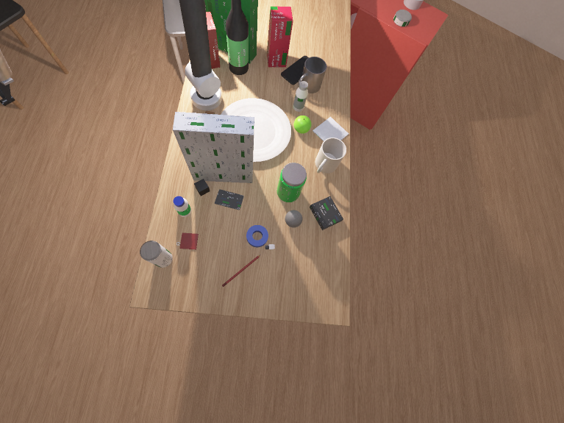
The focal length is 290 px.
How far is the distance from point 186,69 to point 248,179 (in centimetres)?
42.2

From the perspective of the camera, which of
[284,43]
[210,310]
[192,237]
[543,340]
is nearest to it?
[210,310]

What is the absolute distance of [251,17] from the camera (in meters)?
0.98

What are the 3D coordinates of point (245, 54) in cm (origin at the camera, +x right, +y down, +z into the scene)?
(-13.2, -57.3, 106.5)

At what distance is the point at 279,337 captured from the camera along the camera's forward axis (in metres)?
1.64

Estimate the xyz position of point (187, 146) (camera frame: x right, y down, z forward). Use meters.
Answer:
(-0.252, -0.173, 0.771)

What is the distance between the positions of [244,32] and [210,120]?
1.486ft

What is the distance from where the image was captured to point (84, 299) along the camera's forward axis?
159.0 cm

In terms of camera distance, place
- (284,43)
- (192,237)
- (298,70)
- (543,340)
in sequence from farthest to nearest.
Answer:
(543,340)
(298,70)
(284,43)
(192,237)

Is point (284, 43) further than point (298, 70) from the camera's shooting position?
No

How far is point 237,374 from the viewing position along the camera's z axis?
1.55m

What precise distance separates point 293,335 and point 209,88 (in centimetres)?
133.3

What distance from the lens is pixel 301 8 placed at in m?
1.29

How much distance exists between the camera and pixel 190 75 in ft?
3.15

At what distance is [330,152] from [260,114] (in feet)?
0.97

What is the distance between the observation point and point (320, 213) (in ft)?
3.14

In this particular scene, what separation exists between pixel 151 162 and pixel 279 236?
4.359 ft

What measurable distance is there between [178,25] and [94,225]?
1278mm

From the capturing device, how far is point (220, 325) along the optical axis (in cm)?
162.2

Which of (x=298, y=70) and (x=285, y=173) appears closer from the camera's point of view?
(x=285, y=173)

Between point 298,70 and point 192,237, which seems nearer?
point 192,237

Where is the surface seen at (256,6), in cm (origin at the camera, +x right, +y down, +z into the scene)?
(-8.4, -69.2, 98.6)

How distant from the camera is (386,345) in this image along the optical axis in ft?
5.52
